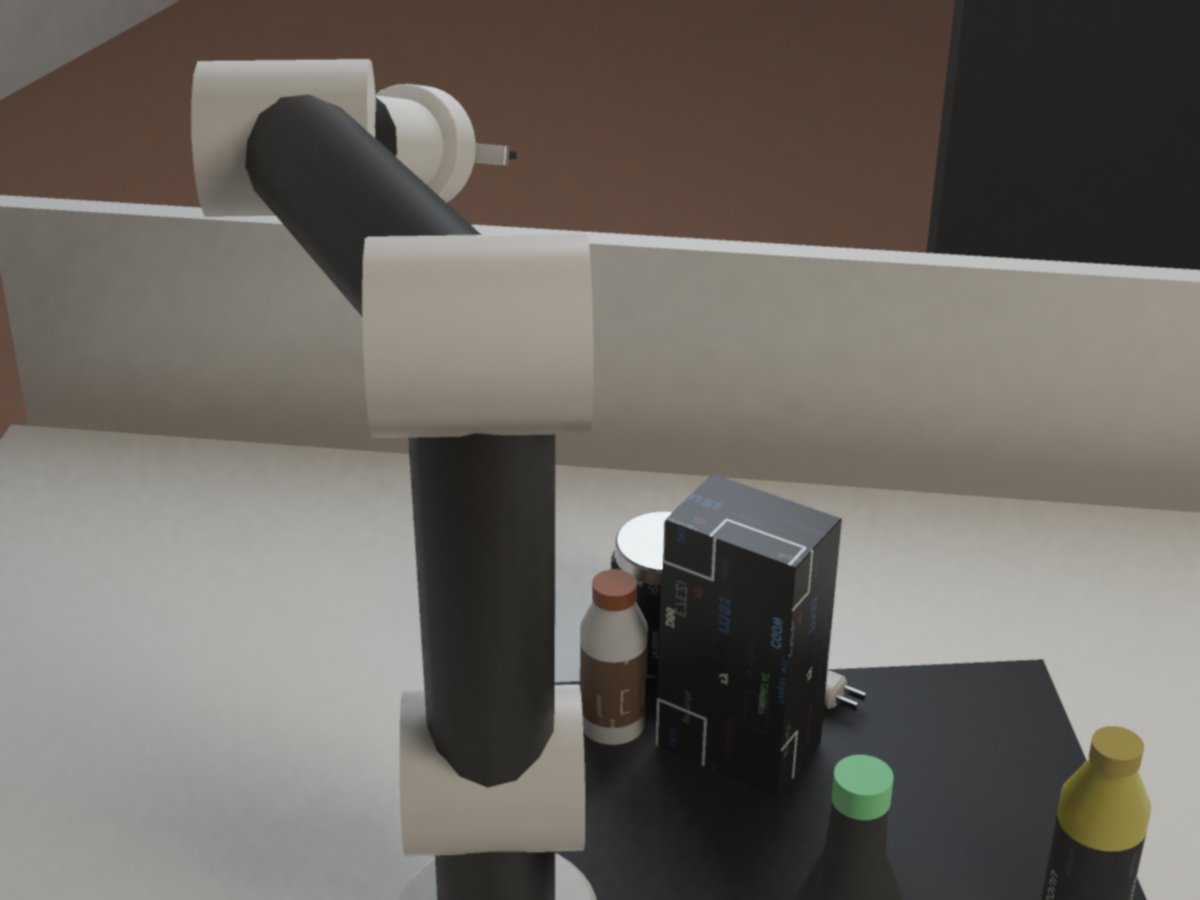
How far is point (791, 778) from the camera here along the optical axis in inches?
51.85

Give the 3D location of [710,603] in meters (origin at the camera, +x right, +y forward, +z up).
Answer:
(0.072, 1.253, -0.099)

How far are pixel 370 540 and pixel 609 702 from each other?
0.309 meters

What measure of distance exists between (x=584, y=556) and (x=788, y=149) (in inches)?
113.06

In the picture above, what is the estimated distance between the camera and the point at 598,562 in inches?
60.09

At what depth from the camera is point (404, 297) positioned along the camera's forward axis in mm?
855

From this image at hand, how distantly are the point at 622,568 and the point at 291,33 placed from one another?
3716 millimetres

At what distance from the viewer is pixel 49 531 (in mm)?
1555

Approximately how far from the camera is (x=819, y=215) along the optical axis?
3999mm

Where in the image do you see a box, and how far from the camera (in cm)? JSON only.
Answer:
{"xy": [745, 631], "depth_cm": 124.8}

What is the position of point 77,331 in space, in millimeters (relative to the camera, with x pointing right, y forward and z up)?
(-457, 1694, 104)

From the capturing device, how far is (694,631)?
4.177 ft

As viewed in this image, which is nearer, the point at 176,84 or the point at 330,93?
the point at 330,93

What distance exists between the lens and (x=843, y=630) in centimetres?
145.7

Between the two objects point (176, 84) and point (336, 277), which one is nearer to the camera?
point (336, 277)

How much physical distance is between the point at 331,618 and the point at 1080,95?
1403mm

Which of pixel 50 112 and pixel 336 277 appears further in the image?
pixel 50 112

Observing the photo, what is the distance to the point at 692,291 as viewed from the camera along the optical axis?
1600 mm
